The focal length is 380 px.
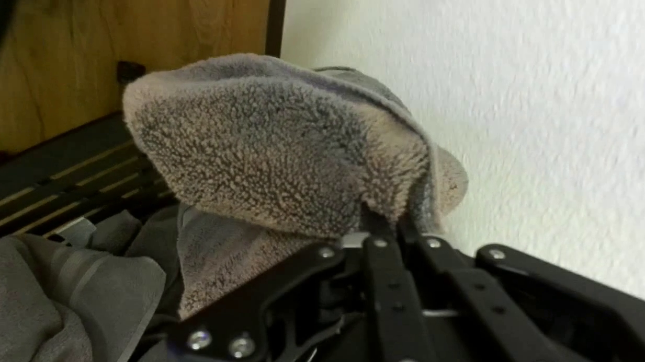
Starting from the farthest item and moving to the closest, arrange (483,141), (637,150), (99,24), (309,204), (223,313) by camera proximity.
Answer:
(99,24) > (483,141) > (637,150) > (309,204) > (223,313)

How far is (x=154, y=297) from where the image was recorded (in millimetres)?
588

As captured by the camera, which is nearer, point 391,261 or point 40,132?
point 391,261

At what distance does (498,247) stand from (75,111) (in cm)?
114.1

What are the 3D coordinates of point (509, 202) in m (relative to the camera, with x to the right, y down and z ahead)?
(0.205, 0.024, 0.425)

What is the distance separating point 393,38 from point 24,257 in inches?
24.93

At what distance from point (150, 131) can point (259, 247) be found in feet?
0.235

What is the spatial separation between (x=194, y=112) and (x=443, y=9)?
452 mm

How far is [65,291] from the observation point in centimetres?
53.8

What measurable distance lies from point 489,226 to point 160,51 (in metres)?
0.946

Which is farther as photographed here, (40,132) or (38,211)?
(40,132)

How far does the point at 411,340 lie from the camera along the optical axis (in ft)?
0.248

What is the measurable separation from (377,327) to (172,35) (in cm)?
111.3

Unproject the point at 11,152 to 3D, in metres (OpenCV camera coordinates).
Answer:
(-0.794, -0.074, 0.972)

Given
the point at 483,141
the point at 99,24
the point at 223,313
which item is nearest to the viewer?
the point at 223,313

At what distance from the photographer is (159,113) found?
6.69 inches

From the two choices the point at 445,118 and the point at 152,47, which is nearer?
the point at 445,118

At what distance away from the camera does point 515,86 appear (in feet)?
1.374

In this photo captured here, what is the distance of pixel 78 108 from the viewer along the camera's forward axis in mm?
1000

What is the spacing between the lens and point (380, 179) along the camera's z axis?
0.511 feet

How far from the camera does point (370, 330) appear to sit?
0.088 m

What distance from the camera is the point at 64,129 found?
1.006 m

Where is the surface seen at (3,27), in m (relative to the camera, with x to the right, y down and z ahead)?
(-0.729, -0.352, 0.871)
